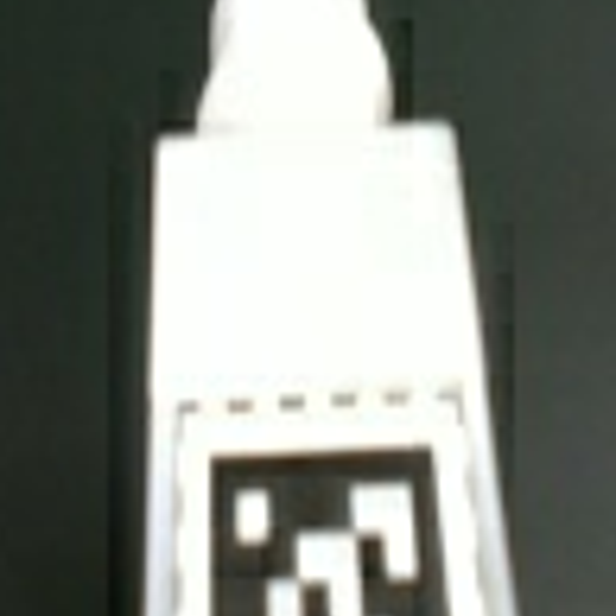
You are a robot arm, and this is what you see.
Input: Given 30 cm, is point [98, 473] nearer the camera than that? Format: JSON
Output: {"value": true}
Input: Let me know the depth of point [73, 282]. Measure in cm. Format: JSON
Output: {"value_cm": 17.9}
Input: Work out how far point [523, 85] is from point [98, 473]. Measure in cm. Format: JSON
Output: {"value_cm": 9.8}
